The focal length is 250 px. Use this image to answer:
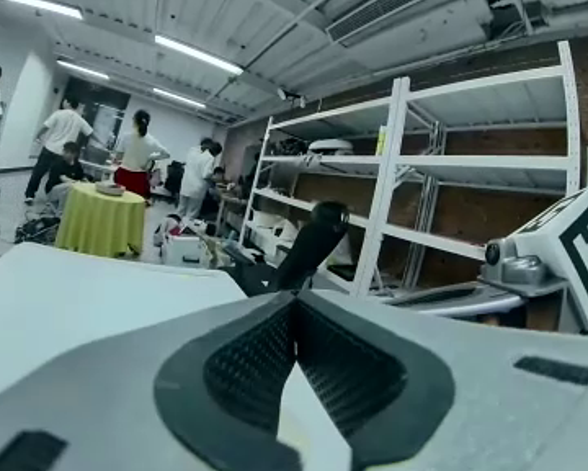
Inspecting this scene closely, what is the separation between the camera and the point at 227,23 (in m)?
2.261

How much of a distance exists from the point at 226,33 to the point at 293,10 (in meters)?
1.368

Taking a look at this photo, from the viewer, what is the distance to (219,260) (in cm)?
264.9

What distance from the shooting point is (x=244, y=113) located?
534.6 centimetres

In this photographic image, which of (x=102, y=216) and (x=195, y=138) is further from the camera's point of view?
(x=195, y=138)

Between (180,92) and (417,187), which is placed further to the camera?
(180,92)

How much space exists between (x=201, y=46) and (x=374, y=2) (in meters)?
2.862

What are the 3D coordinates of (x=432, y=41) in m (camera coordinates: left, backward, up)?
(-1.207, -1.500, 1.562)

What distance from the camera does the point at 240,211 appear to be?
477.2 cm

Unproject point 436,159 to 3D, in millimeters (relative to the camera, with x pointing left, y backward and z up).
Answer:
(-797, -1209, 387)

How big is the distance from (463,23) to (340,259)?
2075 mm

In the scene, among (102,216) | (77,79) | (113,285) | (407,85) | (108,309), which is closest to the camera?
(108,309)

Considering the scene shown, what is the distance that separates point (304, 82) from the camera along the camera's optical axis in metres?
3.618

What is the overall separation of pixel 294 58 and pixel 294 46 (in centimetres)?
29.8

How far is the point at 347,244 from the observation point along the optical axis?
2041 mm

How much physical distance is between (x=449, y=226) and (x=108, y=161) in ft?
14.994

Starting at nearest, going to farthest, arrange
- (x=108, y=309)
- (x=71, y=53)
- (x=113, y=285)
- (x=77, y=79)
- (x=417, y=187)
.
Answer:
(x=108, y=309), (x=113, y=285), (x=417, y=187), (x=71, y=53), (x=77, y=79)

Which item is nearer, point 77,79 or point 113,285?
point 113,285

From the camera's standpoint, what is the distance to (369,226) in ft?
5.114

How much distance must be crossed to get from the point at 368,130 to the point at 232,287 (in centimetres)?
213.3

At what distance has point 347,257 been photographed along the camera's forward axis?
201.0cm

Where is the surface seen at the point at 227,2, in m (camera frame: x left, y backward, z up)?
(0.739, -1.856, 2.476)

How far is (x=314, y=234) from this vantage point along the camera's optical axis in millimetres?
1415
